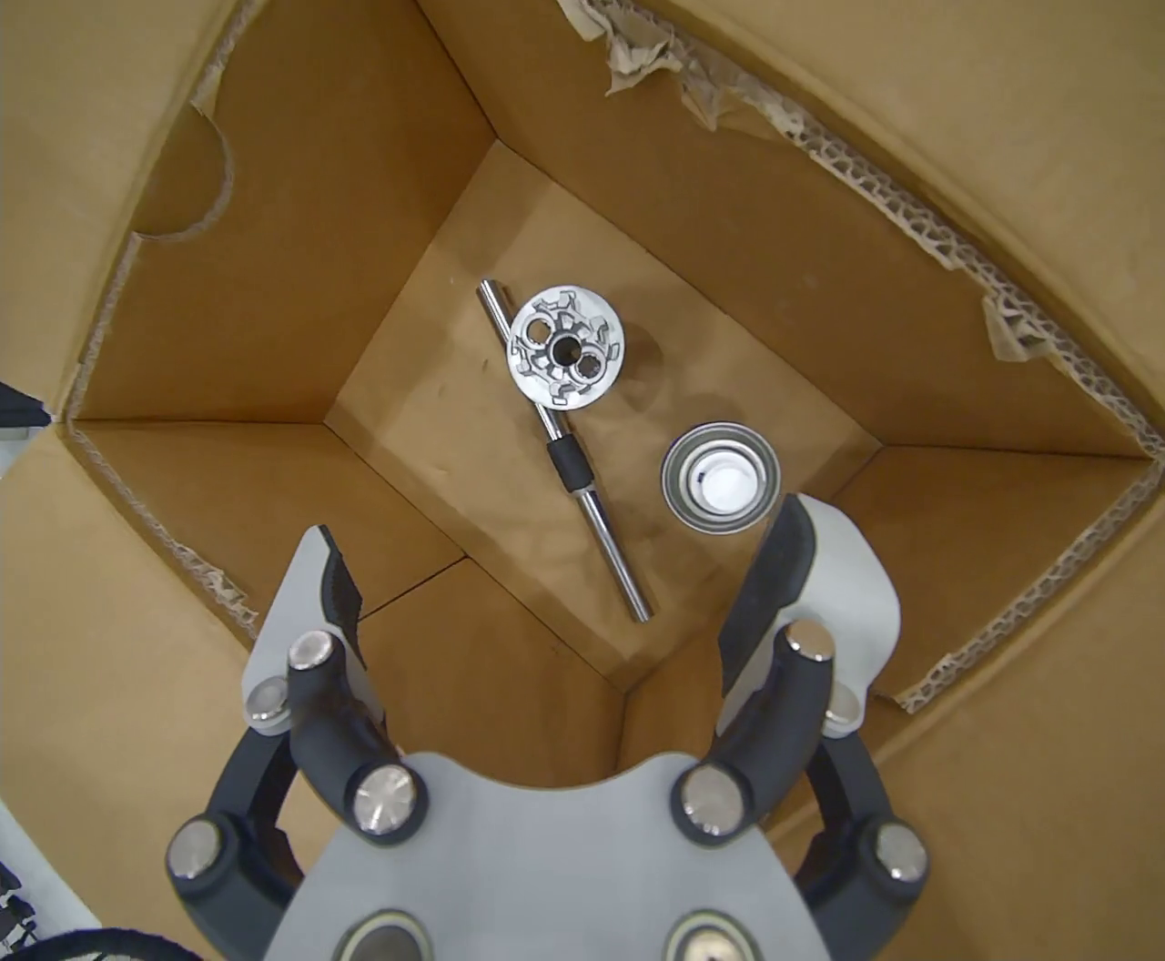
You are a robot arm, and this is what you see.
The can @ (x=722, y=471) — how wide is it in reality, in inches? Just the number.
1.7
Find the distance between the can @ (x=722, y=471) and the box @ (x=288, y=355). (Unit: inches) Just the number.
9.7
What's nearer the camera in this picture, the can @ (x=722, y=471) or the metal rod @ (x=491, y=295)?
can
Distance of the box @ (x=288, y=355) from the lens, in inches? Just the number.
9.8
